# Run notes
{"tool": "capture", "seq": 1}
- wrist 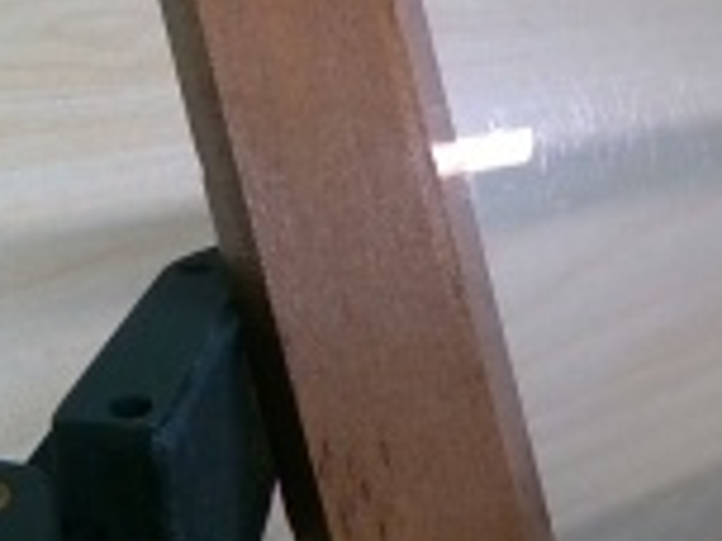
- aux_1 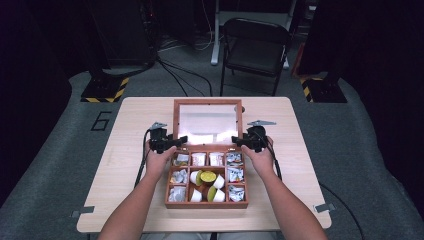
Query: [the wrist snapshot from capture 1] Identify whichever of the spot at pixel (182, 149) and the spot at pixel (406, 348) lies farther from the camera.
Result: the spot at pixel (182, 149)
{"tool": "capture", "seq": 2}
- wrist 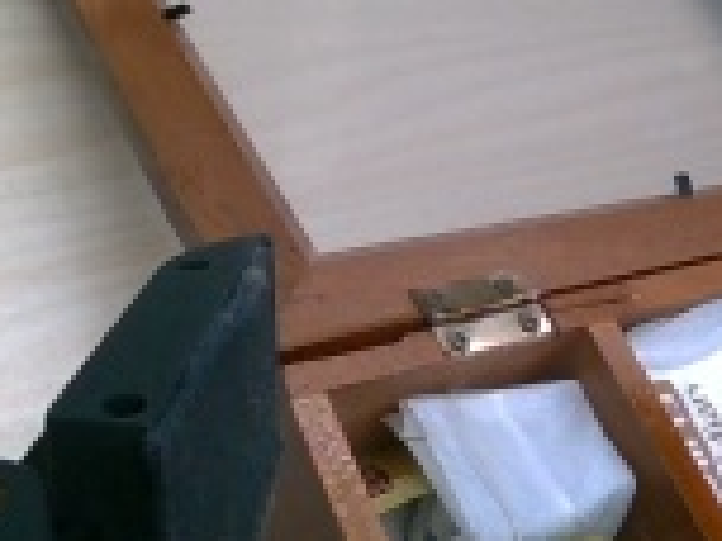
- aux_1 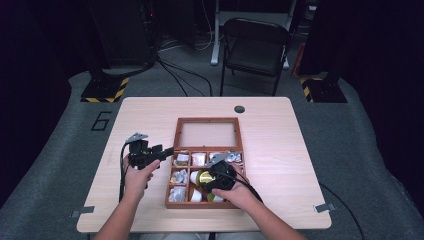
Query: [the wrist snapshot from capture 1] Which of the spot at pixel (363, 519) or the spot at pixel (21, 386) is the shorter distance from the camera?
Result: the spot at pixel (363, 519)
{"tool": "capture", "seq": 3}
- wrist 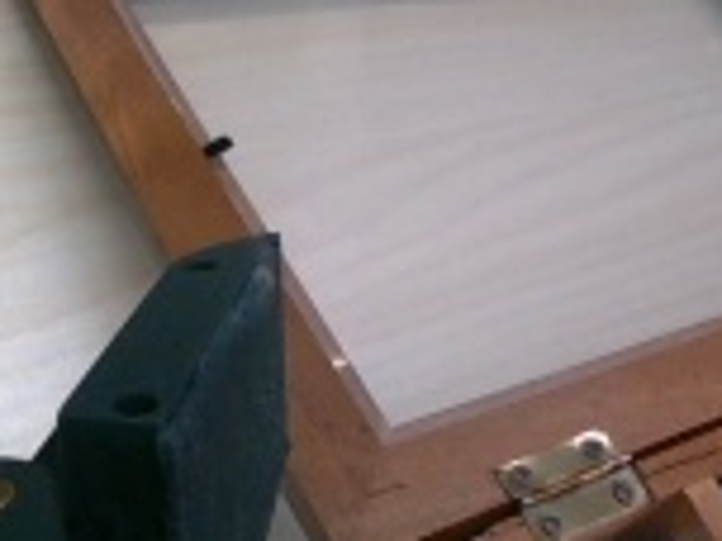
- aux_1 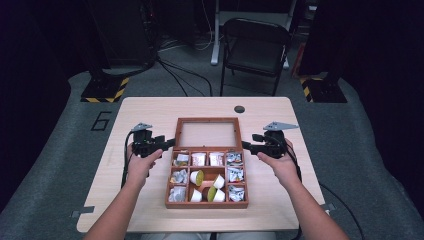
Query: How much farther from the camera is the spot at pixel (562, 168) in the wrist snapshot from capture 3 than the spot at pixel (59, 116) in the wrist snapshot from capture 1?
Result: 10.8 cm
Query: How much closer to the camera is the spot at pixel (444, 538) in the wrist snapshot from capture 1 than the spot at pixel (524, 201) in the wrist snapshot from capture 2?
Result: 20.1 cm
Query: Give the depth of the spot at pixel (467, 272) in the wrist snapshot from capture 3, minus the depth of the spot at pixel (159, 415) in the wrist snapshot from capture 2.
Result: 18.7 cm
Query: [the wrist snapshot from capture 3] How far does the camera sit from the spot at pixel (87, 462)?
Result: 7.4 cm
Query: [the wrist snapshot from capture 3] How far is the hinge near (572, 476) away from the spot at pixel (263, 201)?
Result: 11.4 cm
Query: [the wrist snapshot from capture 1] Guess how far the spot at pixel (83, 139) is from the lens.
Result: 18.3 cm
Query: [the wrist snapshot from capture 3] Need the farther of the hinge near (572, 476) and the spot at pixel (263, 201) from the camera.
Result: the spot at pixel (263, 201)
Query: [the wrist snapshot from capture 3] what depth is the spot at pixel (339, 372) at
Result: 18.2 cm
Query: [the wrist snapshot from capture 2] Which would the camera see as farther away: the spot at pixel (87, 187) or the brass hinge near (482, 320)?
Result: the spot at pixel (87, 187)
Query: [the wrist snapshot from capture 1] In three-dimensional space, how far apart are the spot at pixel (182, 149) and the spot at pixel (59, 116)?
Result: 2.1 cm
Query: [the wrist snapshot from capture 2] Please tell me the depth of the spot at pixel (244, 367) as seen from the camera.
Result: 9.1 cm
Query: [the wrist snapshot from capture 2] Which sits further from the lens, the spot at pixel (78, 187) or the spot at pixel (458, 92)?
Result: the spot at pixel (458, 92)
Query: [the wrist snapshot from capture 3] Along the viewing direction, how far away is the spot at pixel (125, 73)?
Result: 23.2 cm
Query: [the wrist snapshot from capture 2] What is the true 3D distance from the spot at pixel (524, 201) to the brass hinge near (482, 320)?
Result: 9.9 cm
